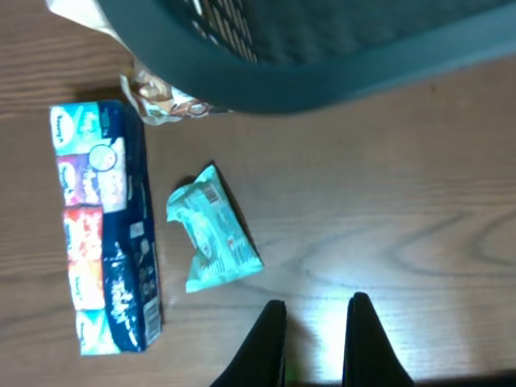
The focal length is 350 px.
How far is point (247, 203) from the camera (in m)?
0.406
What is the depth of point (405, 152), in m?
0.397
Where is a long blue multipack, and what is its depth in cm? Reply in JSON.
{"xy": [104, 232], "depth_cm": 34.9}
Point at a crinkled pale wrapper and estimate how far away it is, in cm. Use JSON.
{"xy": [158, 97], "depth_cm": 36.1}
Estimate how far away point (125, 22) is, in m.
0.121
